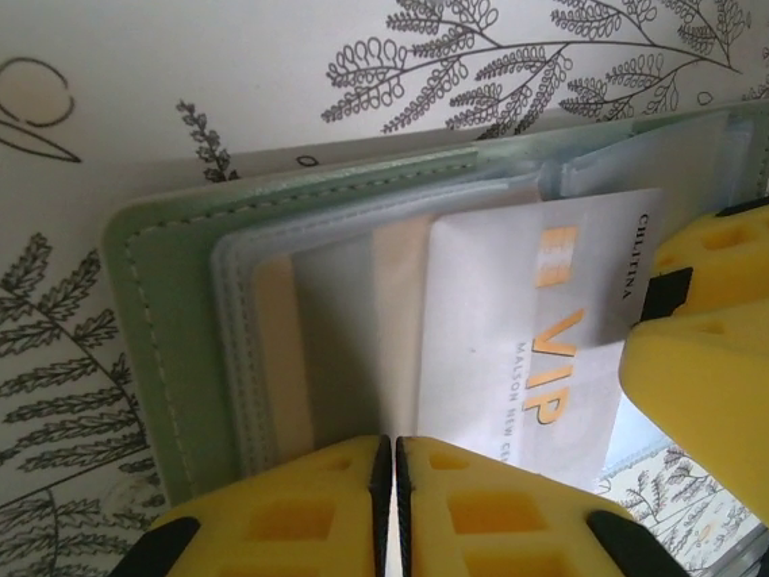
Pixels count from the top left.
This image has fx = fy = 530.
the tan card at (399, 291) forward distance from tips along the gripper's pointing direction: 0.8 cm
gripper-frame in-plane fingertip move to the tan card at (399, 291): 0.1 cm right, 3.0 cm up
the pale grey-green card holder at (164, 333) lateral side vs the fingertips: Left
